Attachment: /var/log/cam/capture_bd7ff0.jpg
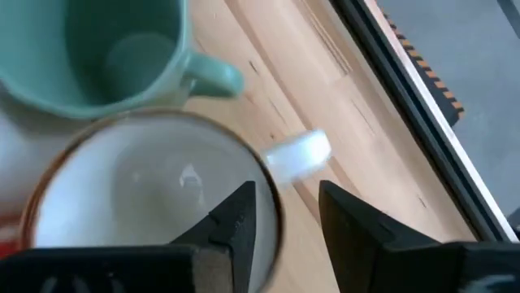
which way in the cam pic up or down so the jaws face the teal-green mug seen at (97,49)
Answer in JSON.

{"value": "up"}

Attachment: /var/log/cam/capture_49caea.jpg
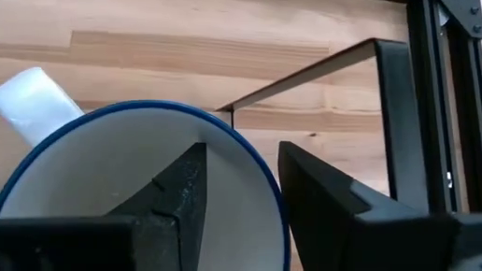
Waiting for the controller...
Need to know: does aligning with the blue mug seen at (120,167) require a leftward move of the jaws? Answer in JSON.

{"value": true}

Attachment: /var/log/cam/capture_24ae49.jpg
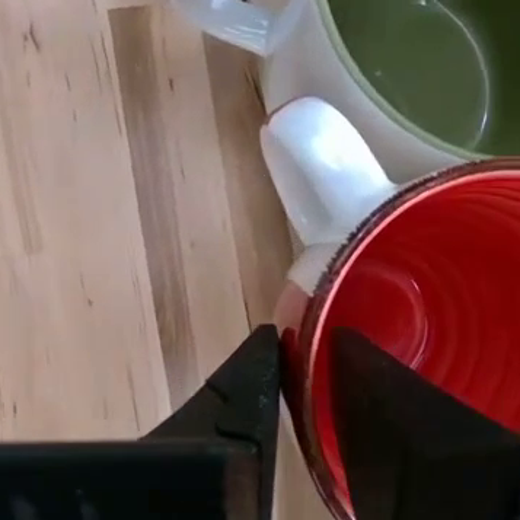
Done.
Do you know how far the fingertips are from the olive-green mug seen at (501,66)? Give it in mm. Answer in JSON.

{"value_mm": 143}

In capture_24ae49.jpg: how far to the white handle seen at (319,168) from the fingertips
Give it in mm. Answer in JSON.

{"value_mm": 40}

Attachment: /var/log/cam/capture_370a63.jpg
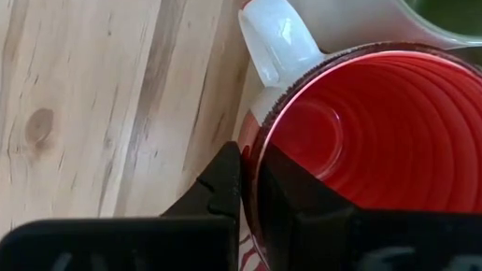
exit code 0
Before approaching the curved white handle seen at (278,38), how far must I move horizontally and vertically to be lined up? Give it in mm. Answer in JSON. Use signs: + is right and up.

{"right_mm": 9, "up_mm": 41}

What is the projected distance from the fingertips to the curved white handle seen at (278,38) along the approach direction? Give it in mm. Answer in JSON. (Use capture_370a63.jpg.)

{"value_mm": 6}

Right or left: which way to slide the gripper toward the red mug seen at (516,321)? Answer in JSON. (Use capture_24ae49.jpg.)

{"value": "right"}

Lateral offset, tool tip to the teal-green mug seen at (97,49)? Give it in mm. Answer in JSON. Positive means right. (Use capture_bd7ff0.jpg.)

{"right_mm": -122}

